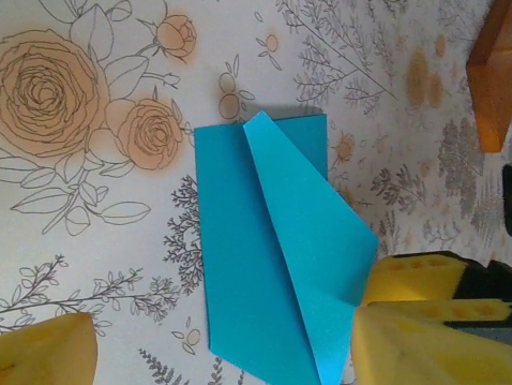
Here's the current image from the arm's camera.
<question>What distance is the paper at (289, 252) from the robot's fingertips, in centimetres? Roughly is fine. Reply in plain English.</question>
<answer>Straight-line range from the fingertips to the paper at (289, 252): 11 cm.</answer>
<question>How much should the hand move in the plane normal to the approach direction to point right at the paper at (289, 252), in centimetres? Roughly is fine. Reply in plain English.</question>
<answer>The alignment correction needed for the paper at (289, 252) in the tool frame is 3 cm right and 5 cm down.</answer>
